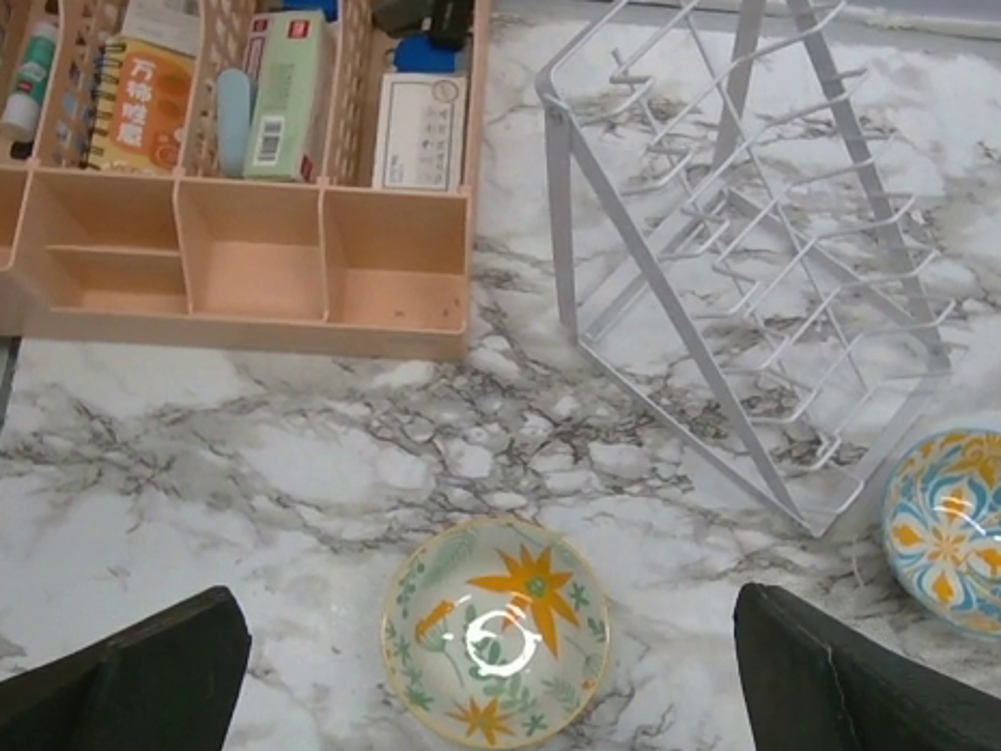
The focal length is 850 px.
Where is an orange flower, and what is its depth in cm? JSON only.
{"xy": [537, 584], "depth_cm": 48.9}
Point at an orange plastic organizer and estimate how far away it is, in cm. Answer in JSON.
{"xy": [179, 250], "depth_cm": 48.9}
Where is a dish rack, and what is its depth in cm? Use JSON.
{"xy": [760, 250], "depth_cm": 57.5}
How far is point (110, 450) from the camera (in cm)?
51.5
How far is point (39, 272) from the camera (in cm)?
47.4
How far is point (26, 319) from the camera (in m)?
0.506
